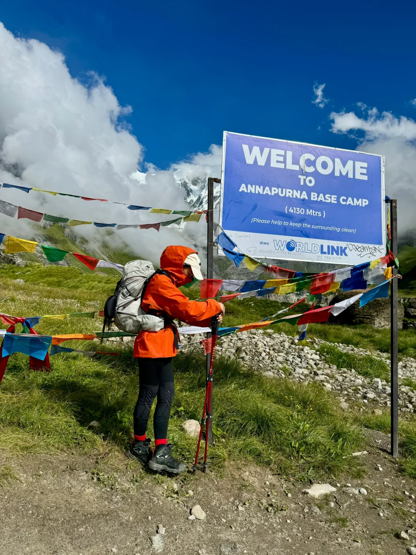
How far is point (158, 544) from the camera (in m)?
3.424
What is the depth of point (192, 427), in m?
5.344
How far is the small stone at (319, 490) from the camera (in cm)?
453.5
